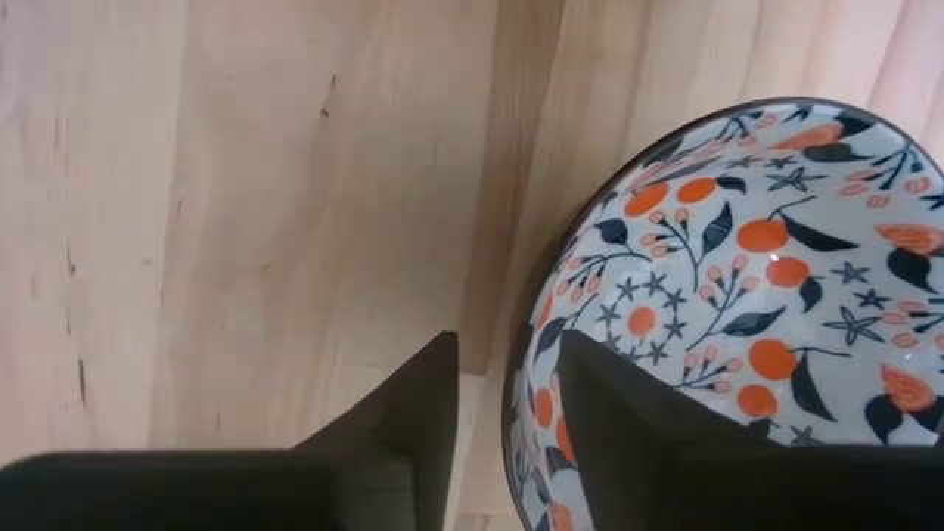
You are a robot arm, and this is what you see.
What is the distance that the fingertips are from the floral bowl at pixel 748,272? 8.3 cm
